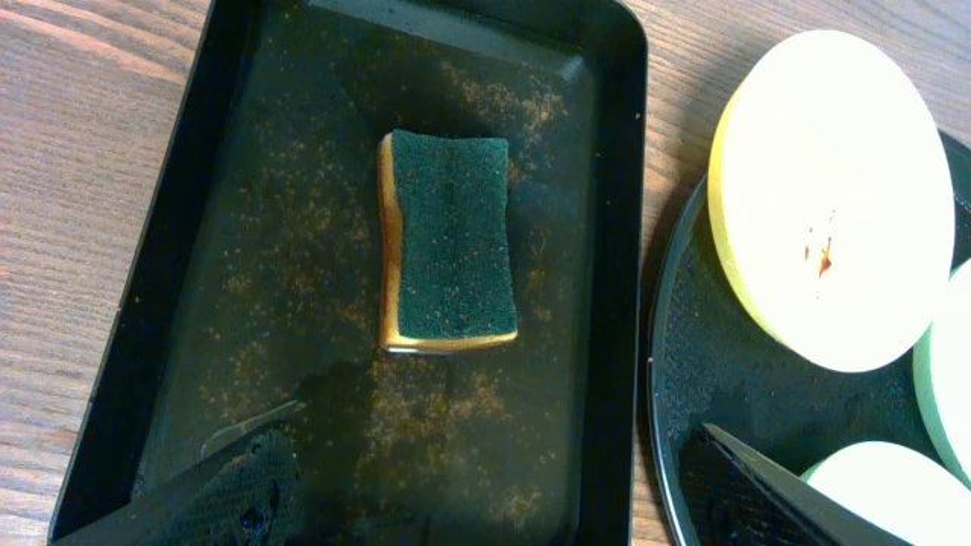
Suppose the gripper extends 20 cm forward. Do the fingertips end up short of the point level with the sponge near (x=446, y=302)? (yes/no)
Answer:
No.
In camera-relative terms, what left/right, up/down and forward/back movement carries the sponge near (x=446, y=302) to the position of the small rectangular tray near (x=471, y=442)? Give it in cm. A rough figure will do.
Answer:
Right: 1 cm; down: 6 cm; forward: 2 cm.
